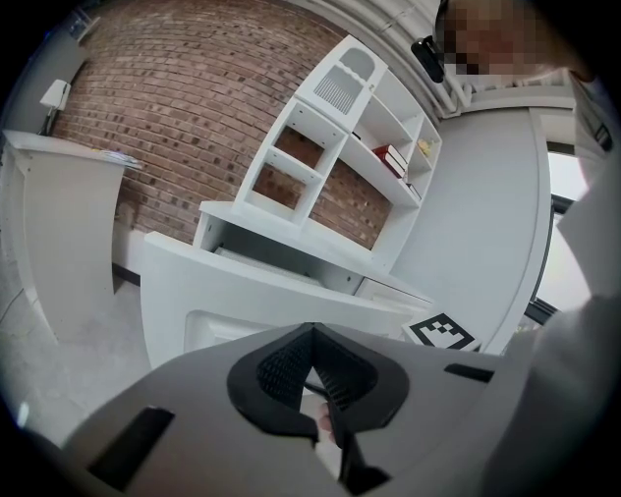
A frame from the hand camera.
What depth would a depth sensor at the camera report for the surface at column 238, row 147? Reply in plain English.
It's 70.2 centimetres away.
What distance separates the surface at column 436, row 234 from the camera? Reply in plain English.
100.7 centimetres or so.
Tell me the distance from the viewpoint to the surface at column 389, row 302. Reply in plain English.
That's 44.4 centimetres.
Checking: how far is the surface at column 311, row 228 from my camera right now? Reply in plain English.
I'd estimate 91.9 centimetres.
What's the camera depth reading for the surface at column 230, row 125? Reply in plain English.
Roughly 64.2 centimetres.
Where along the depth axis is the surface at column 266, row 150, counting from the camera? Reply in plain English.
Maybe 50.1 centimetres.
